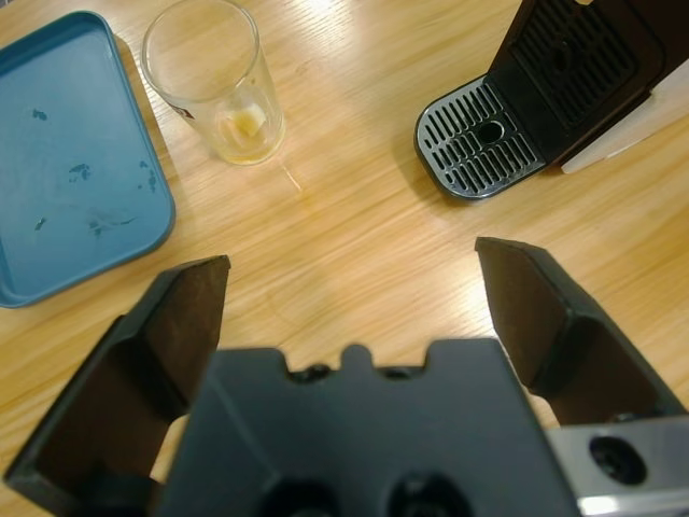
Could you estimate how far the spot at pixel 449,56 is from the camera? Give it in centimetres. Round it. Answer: 27 centimeters from the camera.
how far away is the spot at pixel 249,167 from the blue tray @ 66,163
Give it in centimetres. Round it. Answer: About 16 centimeters apart.
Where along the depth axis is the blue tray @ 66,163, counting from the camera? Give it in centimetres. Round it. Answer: It's about 26 centimeters away.
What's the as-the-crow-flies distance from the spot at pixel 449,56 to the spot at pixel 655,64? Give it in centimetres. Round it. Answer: About 17 centimeters apart.
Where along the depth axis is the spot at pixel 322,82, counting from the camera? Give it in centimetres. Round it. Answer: Depth: 27 centimeters.
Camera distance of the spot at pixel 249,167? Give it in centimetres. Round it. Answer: It's about 26 centimeters away.
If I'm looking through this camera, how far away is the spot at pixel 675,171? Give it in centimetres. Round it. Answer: Roughly 25 centimeters from the viewpoint.
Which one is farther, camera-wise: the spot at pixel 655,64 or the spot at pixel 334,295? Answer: Looks like the spot at pixel 334,295.
